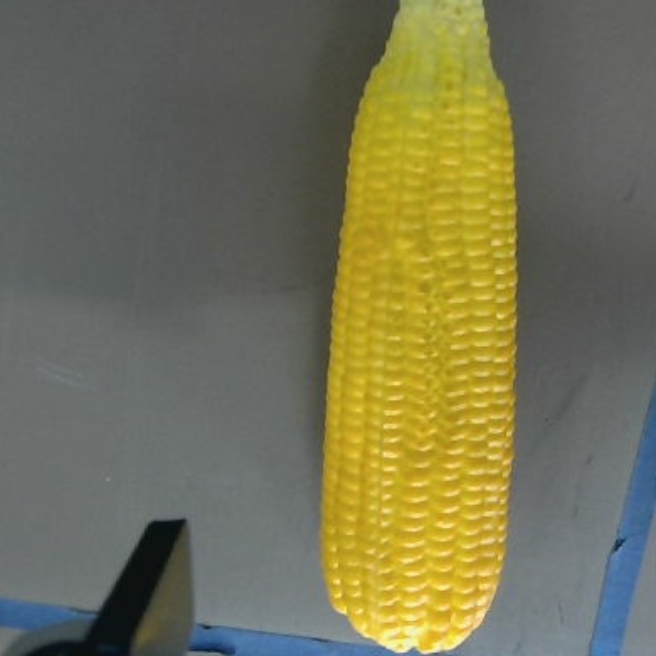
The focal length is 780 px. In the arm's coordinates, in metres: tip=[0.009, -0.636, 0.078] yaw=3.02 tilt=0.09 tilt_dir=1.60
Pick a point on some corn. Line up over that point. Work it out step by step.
Corn: at (417, 449)
Spot straight below the gripper: (409, 460)
Gap right in the image ≈ 0.002 m
Gap up in the image ≈ 0.003 m
Image right, in the arm's axes = (cos(yaw), sin(yaw)) = (cos(3.02), sin(3.02)) = (-0.993, 0.121)
Image up, in the arm's axes = (-sin(yaw), cos(yaw)) = (-0.121, -0.993)
Move = gap right × image right + gap up × image up = 0.002 × (-0.993, 0.121) + 0.003 × (-0.121, -0.993) = (-0.002, -0.003) m
Target = tip + move = (0.009, -0.636) + (-0.002, -0.003) = (0.007, -0.639) m
Distance to move = √((-0.002)² + (-0.003)²) = 0.004 m
Lined up already (within 0.02 m)? 0.004 < 0.02, so yes
